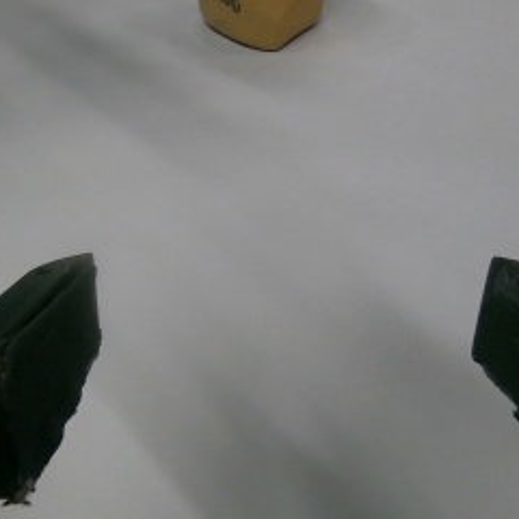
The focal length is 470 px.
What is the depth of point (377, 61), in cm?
29.1
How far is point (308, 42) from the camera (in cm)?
30.9
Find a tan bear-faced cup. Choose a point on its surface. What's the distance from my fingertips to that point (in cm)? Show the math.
Where the fingertips would meet: pixel (276, 286), depth ~ 11.2 cm
Tan bear-faced cup: pixel (260, 22), depth ~ 28.9 cm
Ahead = object depth - fingertip depth = 28.9 - 11.2 = 17.7 cm
Right of the fingertips ~ 0.4 cm
Down from the fingertips ~ -15.2 cm
Distance = sqrt(ahead**2 + right**2 + down**2) = sqrt(17.7**2 + 0.4**2 + (-15.2)**2) = 23.3 cm
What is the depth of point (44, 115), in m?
0.289
